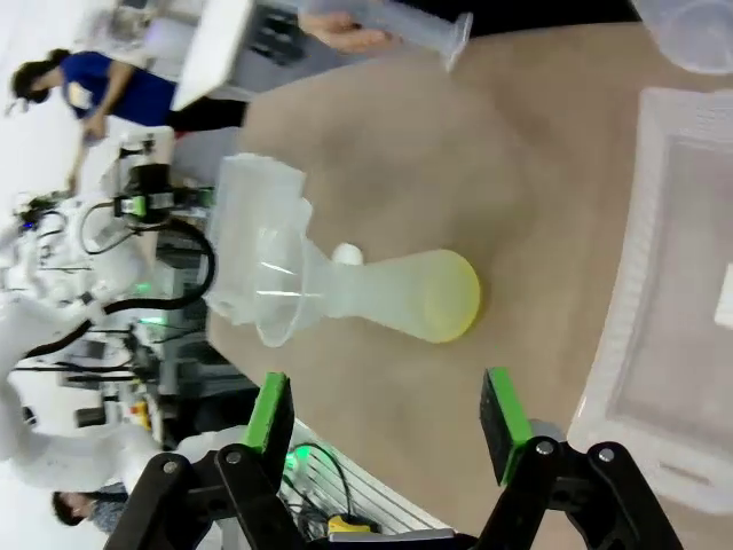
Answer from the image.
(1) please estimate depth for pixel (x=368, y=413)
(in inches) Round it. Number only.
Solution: 22
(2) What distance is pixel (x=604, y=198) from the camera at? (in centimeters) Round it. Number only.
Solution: 34
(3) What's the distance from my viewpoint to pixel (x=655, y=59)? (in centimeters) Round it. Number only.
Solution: 29
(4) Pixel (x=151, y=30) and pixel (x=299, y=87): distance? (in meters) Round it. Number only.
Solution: 2.92
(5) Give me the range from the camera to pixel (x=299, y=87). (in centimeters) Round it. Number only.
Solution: 74
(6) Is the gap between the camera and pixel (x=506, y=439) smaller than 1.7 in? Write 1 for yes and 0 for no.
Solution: 0
